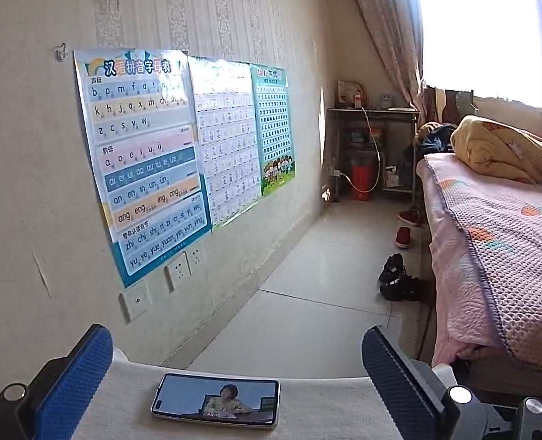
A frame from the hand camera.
Can you tell me whether pixel (270, 148) or the smartphone at (216, 401) is closer to the camera? -> The smartphone at (216, 401).
Is pixel (29, 273) further away from the camera than pixel (239, 159)? True or false? -> False.
Find the depth of pixel (427, 189). -> 1361 millimetres.
Figure out whether pixel (125, 297) or pixel (413, 226) is nearer the camera. -> Pixel (125, 297).
Give me the range from the camera to pixel (162, 295). -> 829 millimetres.
